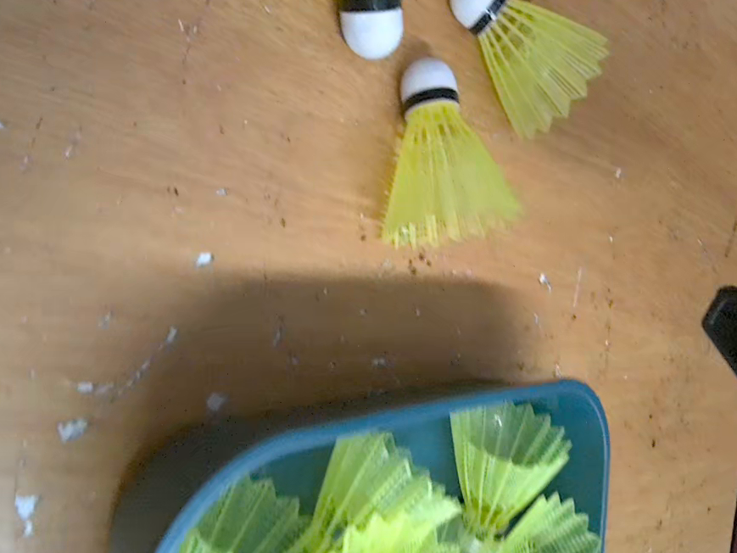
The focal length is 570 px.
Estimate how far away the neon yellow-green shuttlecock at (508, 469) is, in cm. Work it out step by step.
Physical size ≈ 5.6 cm
Edges: (459, 477), (566, 461)
Apparent size = √((566 - 459)² + (477 - 461)²) = 108 px
Distance = focal length × physical size / apparent size = 570 × 5.6 / 108 = 29.6 cm
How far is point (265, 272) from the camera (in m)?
0.24
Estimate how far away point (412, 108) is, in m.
0.27
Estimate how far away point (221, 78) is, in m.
0.22
